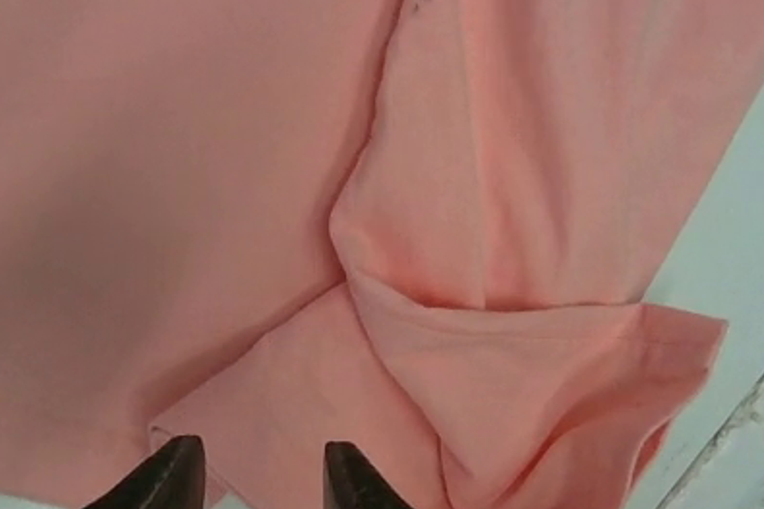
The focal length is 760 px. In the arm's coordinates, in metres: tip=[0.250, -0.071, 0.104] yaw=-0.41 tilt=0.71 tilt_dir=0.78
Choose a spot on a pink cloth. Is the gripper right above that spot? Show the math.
Pink cloth: pixel (64, 177)
Where the gripper would land: (188, 359)
Gap right in the picture ≈ -0.033 m
Gap up in the picture ≈ 0.053 m
Picture right, in the arm's axes = (cos(yaw), sin(yaw)) = (cos(-0.41), sin(-0.41)) = (0.917, -0.399)
Picture up, in the arm's axes = (-sin(yaw), cos(yaw)) = (0.399, 0.917)
Move = gap right × picture right + gap up × picture up = -0.033 × (0.917, -0.399) + 0.053 × (0.399, 0.917) = (-0.009, 0.062) m
New position = tip + move = (0.250, -0.071) + (-0.009, 0.062) = (0.241, -0.009) m
Length of the move = √((-0.009)² + 0.062²) = 0.063 m
Lined up (within 0.02 m)? 0.063 ≥ 0.02, so no
